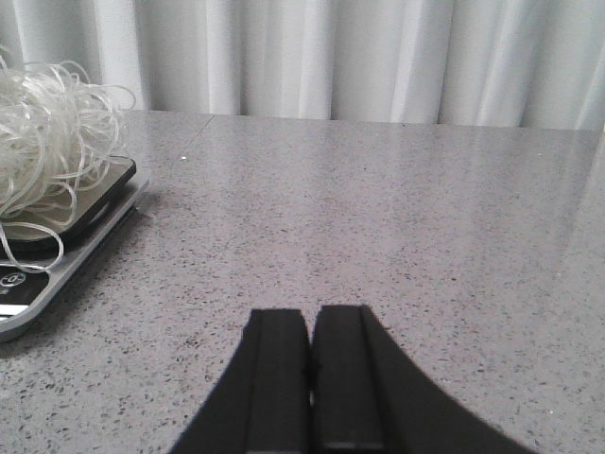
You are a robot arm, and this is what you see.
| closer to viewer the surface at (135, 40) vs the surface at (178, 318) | the surface at (178, 318) |
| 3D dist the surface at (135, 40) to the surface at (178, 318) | 51 centimeters |
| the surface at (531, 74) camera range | 66 centimeters |
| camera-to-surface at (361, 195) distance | 43 centimeters |
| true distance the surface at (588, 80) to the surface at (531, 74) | 8 centimeters |
